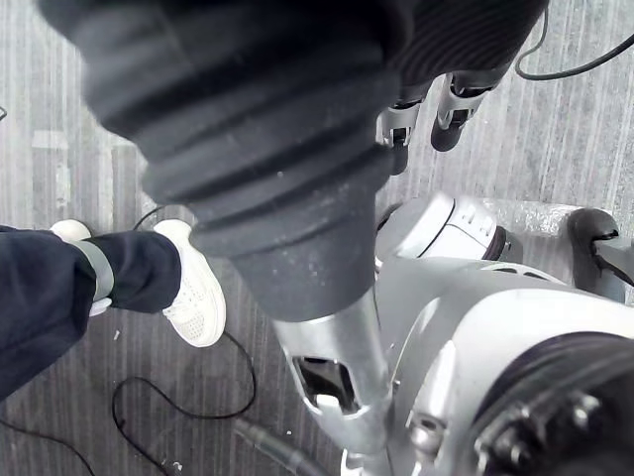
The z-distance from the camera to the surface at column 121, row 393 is 71.8 cm.
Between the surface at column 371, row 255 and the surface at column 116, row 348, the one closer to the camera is the surface at column 371, row 255.
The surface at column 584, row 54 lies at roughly 52.0 cm from the camera.
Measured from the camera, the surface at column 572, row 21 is 51.5 cm away.
